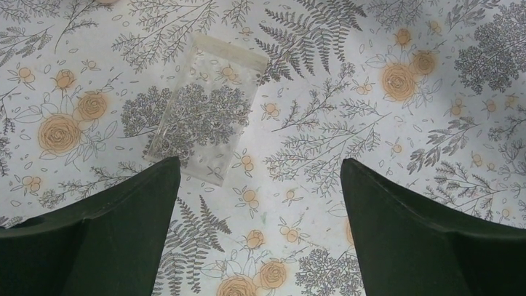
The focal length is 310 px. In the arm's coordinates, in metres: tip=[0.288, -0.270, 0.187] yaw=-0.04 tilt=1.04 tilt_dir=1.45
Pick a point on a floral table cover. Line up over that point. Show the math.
Floral table cover: pixel (417, 81)
Going straight down, the gripper lands at: (239, 171)
Offset right in the image ≈ 0.206 m
Offset up in the image ≈ 0.104 m
Image right, in the arm's axes = (cos(yaw), sin(yaw)) = (cos(-0.04), sin(-0.04)) = (0.999, -0.040)
Image up, in the arm's axes = (-sin(yaw), cos(yaw)) = (0.040, 0.999)
Move = offset right × image right + offset up × image up = 0.206 × (0.999, -0.040) + 0.104 × (0.040, 0.999) = (0.210, 0.096) m
Goal = tip + move = (0.288, -0.270) + (0.210, 0.096) = (0.498, -0.174) m
Distance to move = √(0.210² + 0.096²) = 0.231 m
Already lined up (within 0.02 m)? 0.231 ≥ 0.02, so no
